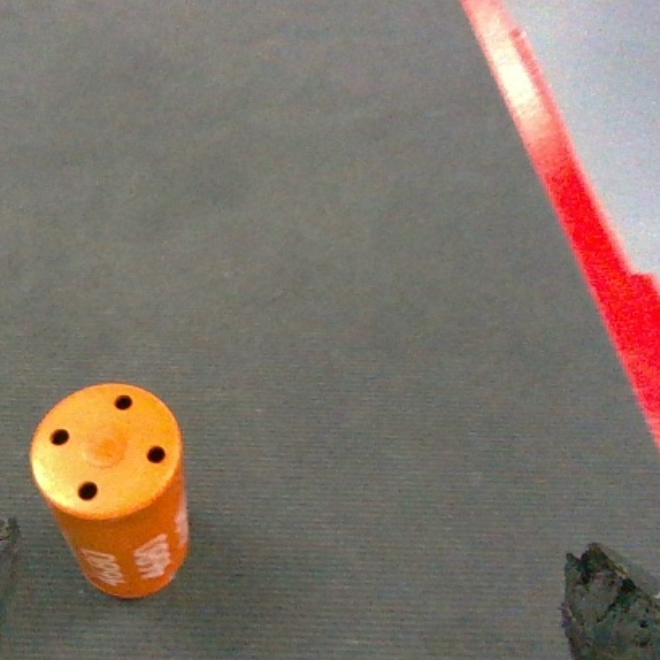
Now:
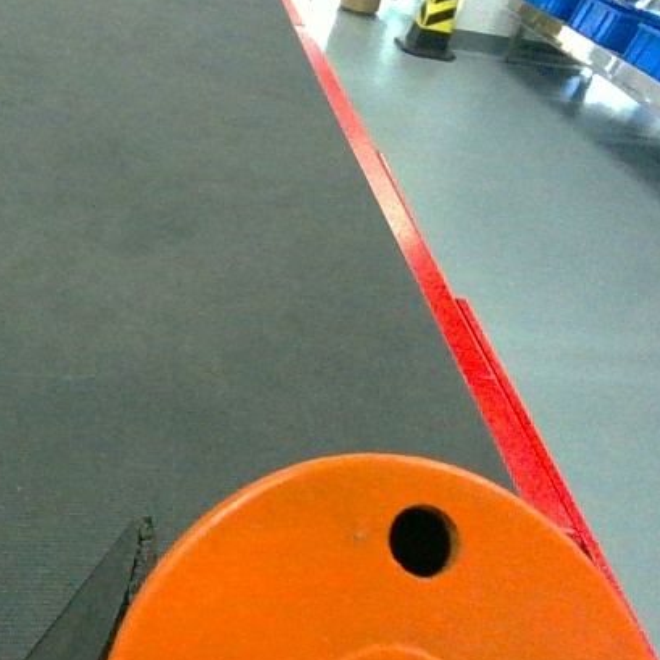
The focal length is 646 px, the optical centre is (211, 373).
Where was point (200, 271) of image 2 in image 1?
[246, 258]
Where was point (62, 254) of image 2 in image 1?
[53, 244]
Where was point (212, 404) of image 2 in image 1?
[247, 497]
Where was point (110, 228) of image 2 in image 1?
[124, 195]
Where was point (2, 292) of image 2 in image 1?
out of view
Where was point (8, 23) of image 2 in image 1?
out of view
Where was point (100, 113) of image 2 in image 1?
[127, 14]
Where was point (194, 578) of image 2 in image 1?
moved
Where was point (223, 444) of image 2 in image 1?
[260, 572]
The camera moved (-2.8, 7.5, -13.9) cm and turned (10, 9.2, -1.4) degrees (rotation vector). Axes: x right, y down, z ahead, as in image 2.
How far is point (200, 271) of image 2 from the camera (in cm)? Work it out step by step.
Match in image 1: (246, 258)
Lens distortion: small
With the camera's turn undone = (246, 258) rotated by (-10, -9.2, 1.4) degrees = (143, 372)
Parallax in y = 372 - 271 = 101 px
Pixels from centre = 372 - 373 = -1 px
Depth = (focal length × move down - pixels from centre × move ahead) / parallax = (646 × 7.5 - (-1) × (-13.9)) / 101 = (4845 - 13.9) / 101 = 4831.1 / 101 = 47.8 cm
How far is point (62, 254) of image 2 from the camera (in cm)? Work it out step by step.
Match in image 1: (53, 244)
Lens distortion: small
With the camera's turn undone = (53, 244) rotated by (-10, -9.2, 1.4) degrees = (-56, 350)
Parallax in x = -56 - 62 = -118 px
Pixels from centre = -56 - 211 = -267 px
Depth = (focal length × move right - pixels from centre × move ahead) / parallax = (646 × (-2.8) - (-267) × (-13.9)) / (-118) = (-1808.8 - 3711.3) / (-118) = -5520.1 / (-118) = 46.8 cm
